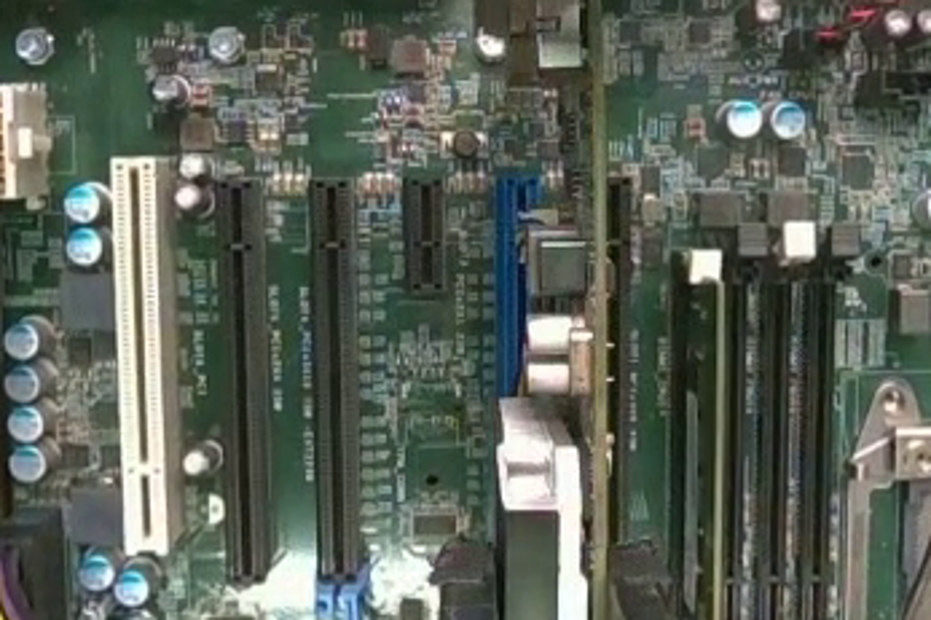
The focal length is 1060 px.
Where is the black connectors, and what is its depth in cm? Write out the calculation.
Pixel: (334, 377)
Edges: (329, 178), (342, 583)
Size in pixels = √((342 - 329)² + (583 - 178)²) = 405 px
True size ≈ 9.1 cm
Depth = focal length · true size / size in pixels = 1060 · 9.1 / 405 = 23.8 cm
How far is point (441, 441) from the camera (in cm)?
24.2
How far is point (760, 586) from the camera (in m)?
0.246
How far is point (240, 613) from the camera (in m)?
0.242
